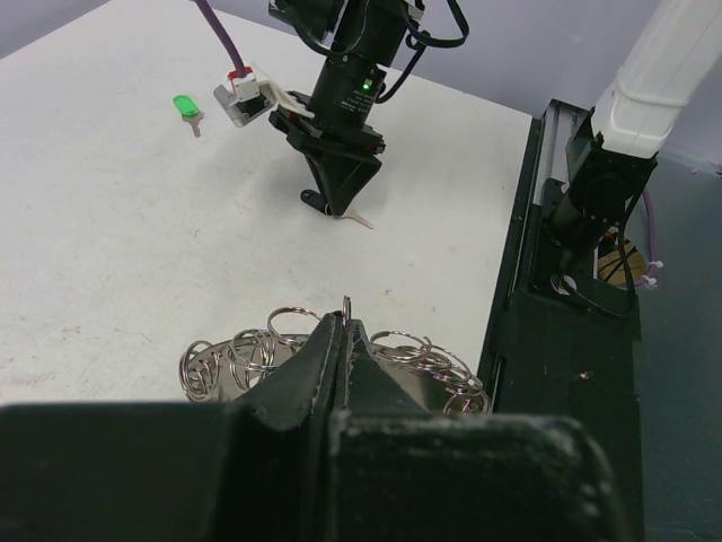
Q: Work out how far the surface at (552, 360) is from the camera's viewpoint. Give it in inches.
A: ~17.1 in
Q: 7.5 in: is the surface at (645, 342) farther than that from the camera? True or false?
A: true
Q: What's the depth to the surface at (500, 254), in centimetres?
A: ~51.0 cm
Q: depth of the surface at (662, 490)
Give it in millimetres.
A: ~375 mm
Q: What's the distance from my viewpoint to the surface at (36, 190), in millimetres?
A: ~467 mm
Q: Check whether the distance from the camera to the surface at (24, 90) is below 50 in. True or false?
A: true
